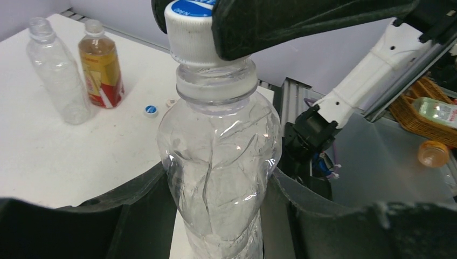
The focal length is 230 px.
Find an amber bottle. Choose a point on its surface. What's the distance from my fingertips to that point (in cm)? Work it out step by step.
Where the fingertips would meet: at (219, 159), depth ≈ 14.9 cm
Amber bottle: at (101, 69), depth ≈ 44.4 cm
Ahead = object depth - fingertip depth = 44.4 - 14.9 = 29.5 cm
Right of the fingertips ≈ -23.6 cm
Down from the fingertips ≈ -13.7 cm
Total distance = √(ahead² + right² + down²) = √(29.5² + (-23.6)² + (-13.7)²) = 40.2 cm
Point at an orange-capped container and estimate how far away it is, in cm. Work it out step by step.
Position in the image: (434, 154)
Edge pixels: (430, 167), (437, 141)
Span in pixels = √((437 - 430)² + (167 - 141)²) = 27 px
Real span ≈ 7.5 cm
Distance from the camera = focal length · real span / span in pixels = 230 · 7.5 / 27 = 63.9 cm
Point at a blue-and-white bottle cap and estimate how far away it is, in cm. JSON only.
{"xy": [188, 27], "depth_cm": 6.8}
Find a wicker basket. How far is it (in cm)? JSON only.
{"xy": [413, 112], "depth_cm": 73.5}
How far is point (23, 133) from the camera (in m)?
0.439
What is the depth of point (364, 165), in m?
0.620
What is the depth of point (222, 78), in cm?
8.1
